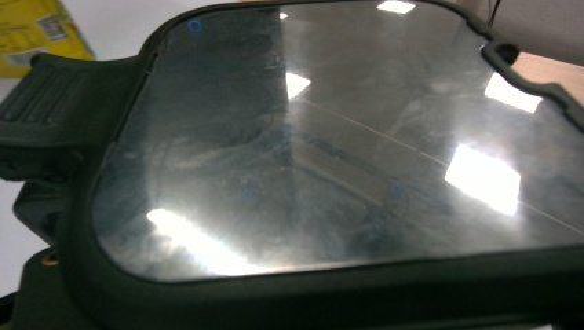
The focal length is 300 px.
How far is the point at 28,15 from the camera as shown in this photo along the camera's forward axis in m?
0.246

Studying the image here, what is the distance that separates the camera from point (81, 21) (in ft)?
1.085

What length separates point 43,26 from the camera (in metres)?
0.253

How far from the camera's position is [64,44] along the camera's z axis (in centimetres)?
26.5

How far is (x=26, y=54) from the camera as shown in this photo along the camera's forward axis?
0.258m

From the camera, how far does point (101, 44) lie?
296 millimetres

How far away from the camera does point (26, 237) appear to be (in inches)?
6.64
